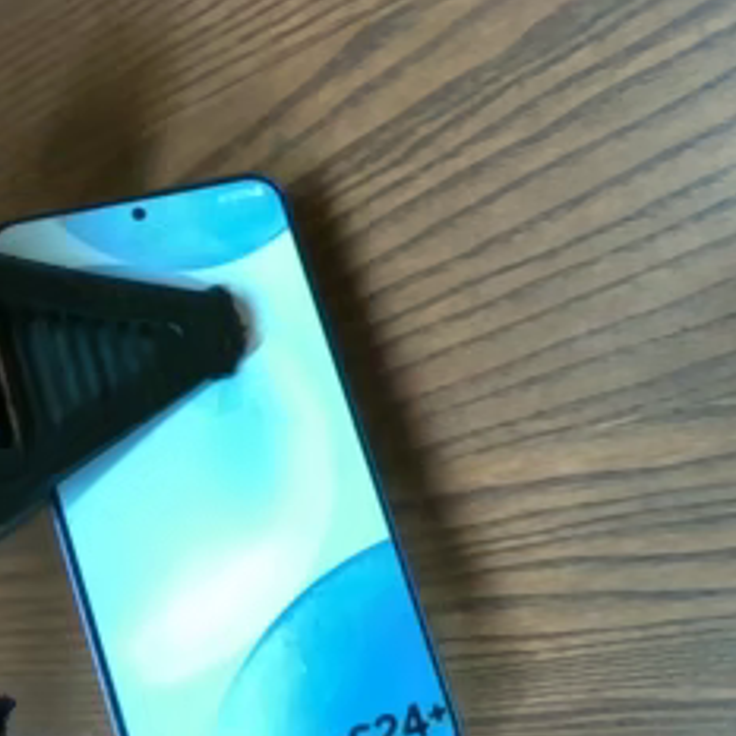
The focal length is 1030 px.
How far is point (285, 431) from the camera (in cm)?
25.1
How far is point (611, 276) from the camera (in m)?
0.25
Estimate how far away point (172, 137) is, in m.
0.31
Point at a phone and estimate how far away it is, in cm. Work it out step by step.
Location: (263, 652)
Edges: (68, 563), (372, 464)
Span in pixels = √((372 − 68)² + (563 − 464)²) = 320 px
Actual span ≈ 7.3 cm
Distance = focal length × actual span / span in pixels = 1030 × 7.3 / 320 = 23.5 cm
